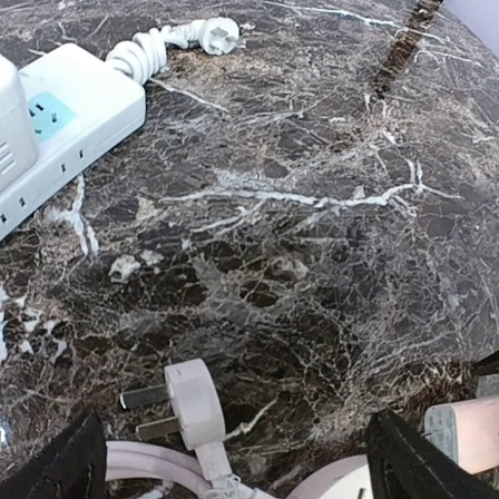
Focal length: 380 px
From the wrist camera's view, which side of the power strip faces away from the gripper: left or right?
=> left
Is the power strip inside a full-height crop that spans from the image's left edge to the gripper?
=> yes
